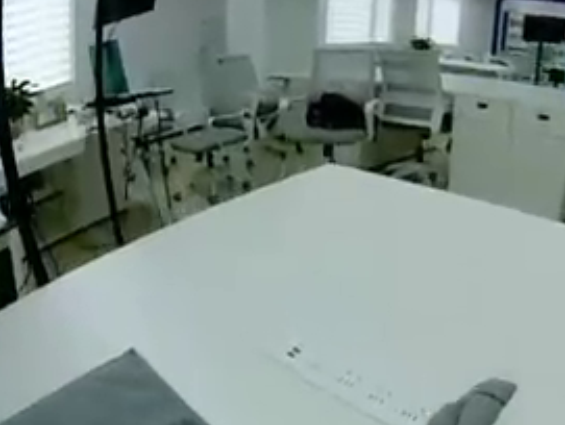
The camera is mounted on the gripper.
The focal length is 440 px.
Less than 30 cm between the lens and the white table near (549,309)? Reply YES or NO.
NO
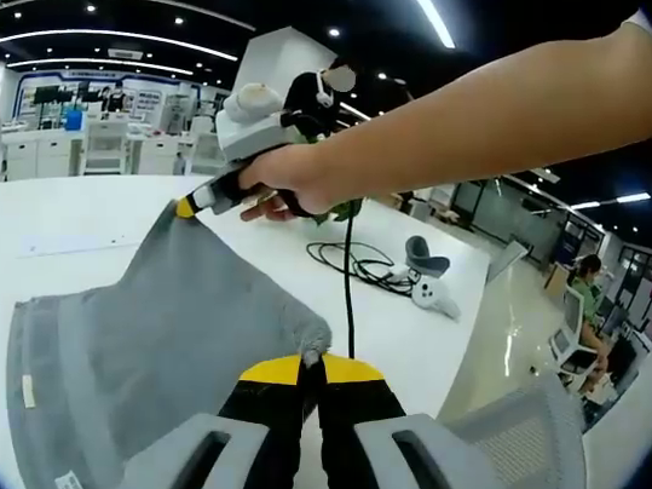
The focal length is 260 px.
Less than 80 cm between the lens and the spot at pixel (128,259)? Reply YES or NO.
YES
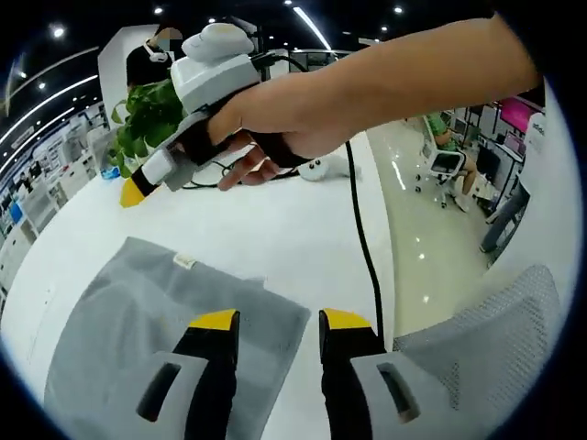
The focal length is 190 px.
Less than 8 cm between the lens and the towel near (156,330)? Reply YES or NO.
NO
